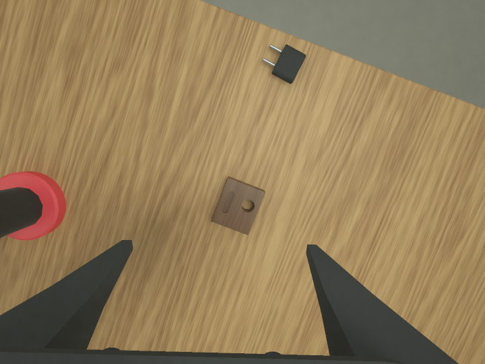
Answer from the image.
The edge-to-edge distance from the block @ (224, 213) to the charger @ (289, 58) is 14.3 cm.
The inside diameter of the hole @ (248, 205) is 1.7 cm.
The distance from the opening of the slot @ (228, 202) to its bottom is 0.4 cm.
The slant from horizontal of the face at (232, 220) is 0 degrees.
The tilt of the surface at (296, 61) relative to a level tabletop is 0 degrees.
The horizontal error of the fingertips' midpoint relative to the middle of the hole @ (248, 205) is 4.0 cm.
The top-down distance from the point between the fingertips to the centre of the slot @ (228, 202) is 2.6 cm.
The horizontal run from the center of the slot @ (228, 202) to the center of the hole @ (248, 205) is 2.7 cm.
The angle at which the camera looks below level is 83 degrees.
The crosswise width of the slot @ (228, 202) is 0.8 cm.
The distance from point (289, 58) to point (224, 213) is 21.4 cm.
